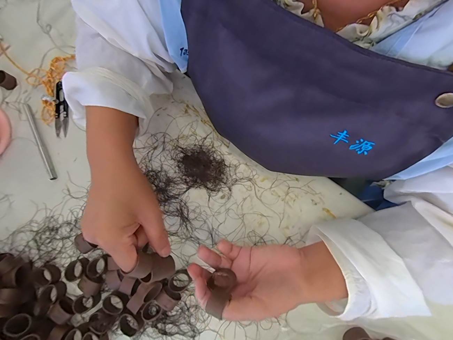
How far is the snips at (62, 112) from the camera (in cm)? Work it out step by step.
Opposite edges: (59, 81), (59, 136)
Actual size ≈ 10.0 cm
Apparent size = 136 − 81 = 55 px
Focal length ≈ 210 px
Depth = focal length × actual size ÷ apparent size = 210 × 10.0 ÷ 55 = 38.2 cm
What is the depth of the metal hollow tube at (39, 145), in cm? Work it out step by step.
Opposite edges: (26, 103), (54, 180)
Actual size ≈ 14.2 cm
Apparent size = √((54 − 26)² + (180 − 103)²) = 82 px
Depth = focal length × actual size ÷ apparent size = 210 × 14.2 ÷ 82 = 36.4 cm
